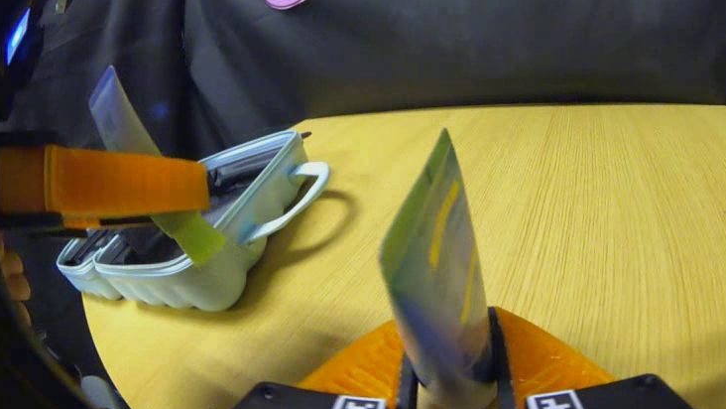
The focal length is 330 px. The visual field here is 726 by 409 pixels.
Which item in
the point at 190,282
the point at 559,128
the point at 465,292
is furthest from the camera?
the point at 559,128

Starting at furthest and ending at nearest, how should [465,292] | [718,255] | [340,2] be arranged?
[340,2], [718,255], [465,292]

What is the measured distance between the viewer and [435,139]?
1.635 ft

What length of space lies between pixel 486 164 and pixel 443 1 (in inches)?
14.93

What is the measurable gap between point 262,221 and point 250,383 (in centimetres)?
19.5

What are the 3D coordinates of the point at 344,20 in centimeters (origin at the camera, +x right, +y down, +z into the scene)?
(-6.9, -44.4, 59.6)

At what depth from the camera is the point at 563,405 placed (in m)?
0.056

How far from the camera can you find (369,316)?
0.797 ft

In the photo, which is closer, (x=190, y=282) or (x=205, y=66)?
(x=190, y=282)

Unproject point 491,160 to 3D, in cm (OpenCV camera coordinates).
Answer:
(16.3, -6.4, 38.4)

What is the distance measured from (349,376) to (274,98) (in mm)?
907

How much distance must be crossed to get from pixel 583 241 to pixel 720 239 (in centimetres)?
13.2

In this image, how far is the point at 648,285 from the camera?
6.08 inches

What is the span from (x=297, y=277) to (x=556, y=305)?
23.8cm

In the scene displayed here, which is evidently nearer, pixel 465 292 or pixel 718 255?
pixel 465 292

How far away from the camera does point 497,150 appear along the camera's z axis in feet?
1.313

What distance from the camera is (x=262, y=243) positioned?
1.144 ft

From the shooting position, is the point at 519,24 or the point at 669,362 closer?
the point at 669,362

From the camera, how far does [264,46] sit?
2.505ft

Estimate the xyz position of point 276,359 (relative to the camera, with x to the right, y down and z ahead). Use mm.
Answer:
(-81, 143, 231)

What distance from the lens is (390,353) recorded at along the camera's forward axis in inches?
4.28

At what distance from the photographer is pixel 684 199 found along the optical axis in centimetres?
19.0

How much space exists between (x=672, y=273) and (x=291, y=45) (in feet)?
2.868
